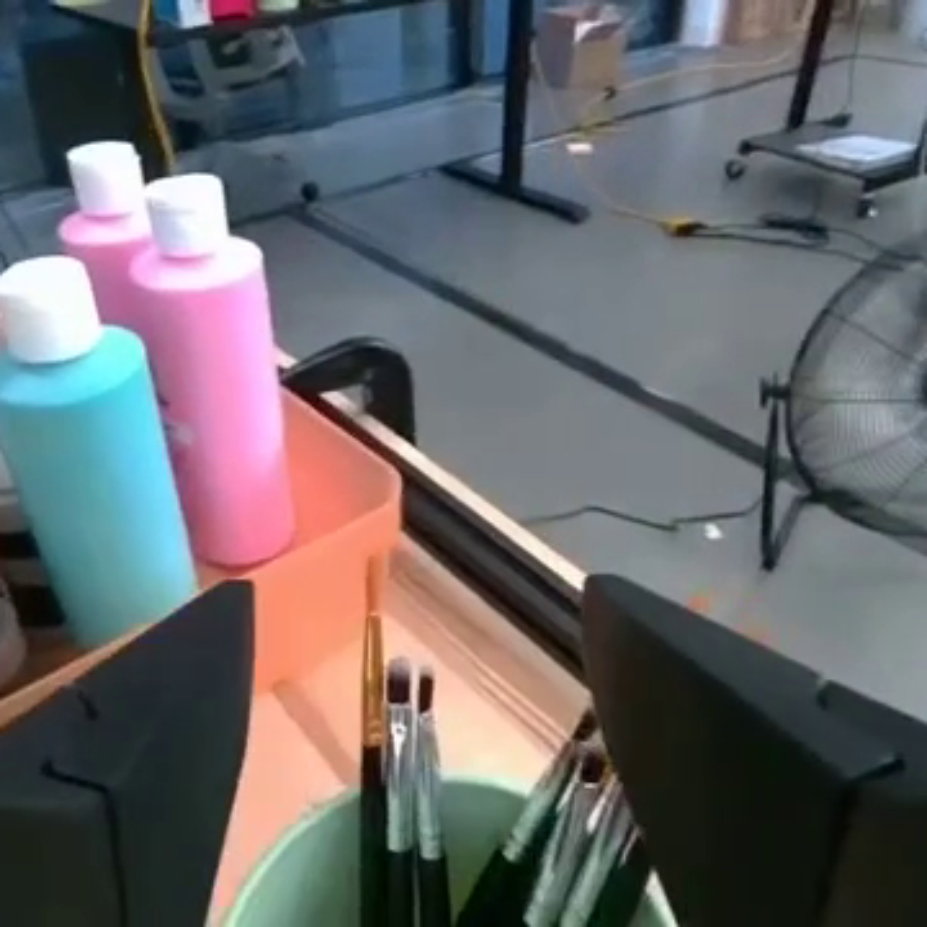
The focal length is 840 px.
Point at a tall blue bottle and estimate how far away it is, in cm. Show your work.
Position in the image: (91, 477)
Opposite edges: (9, 470), (158, 422)
Span in the image = √((158 - 9)² + (470 - 422)²) = 157 px
Real span ≈ 4.8 cm
Distance from the camera = focal length × real span / span in the image = 840 × 4.8 / 157 = 25.7 cm
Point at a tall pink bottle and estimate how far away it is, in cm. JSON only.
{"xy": [217, 400], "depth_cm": 32.0}
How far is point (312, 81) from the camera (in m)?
3.528
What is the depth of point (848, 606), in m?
1.439
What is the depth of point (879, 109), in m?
3.260
